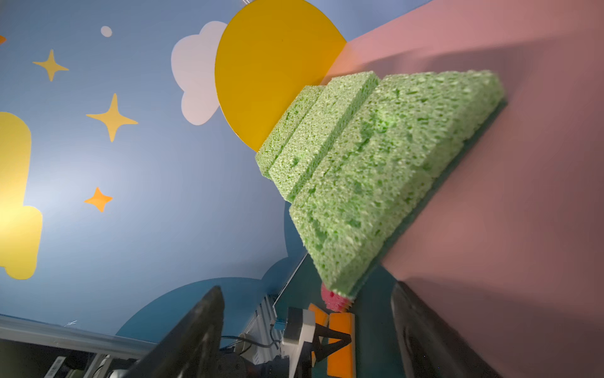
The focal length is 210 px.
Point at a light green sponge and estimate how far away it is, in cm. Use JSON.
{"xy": [407, 131], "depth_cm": 10.9}
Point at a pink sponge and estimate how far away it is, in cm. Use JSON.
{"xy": [338, 303], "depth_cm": 54.3}
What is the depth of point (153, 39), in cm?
53.5
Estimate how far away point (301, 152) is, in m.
0.186
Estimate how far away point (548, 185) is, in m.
0.073
